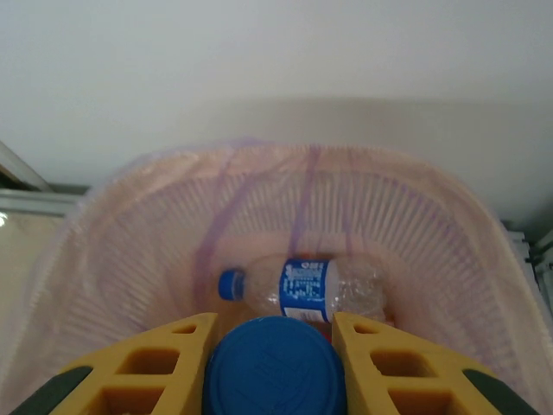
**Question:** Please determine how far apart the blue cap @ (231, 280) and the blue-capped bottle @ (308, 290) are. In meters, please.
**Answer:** 0.088

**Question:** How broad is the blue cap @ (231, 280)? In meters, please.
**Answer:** 0.025

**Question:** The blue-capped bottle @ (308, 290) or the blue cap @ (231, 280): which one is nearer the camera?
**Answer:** blue-capped bottle

